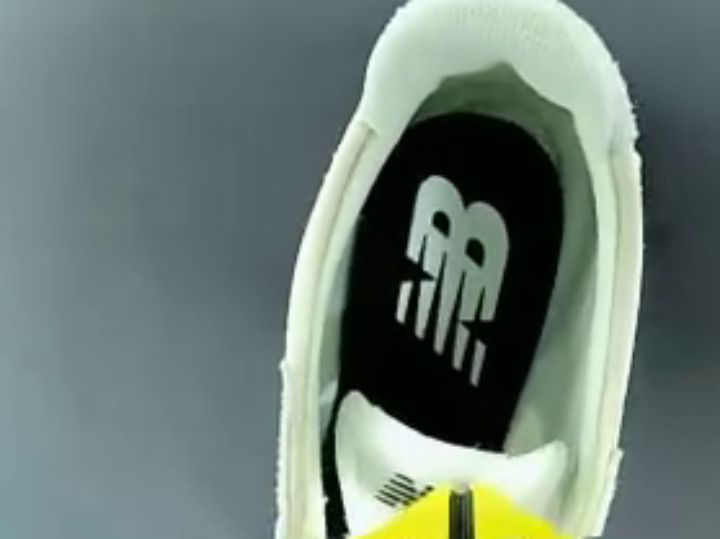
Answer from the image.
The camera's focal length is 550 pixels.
| the point at (414, 535) observed depth (cm) | 9.0 |
| depth to the point at (548, 287) (cm) | 15.1 |
| the point at (16, 362) depth (from camera) (cm) | 27.2 |
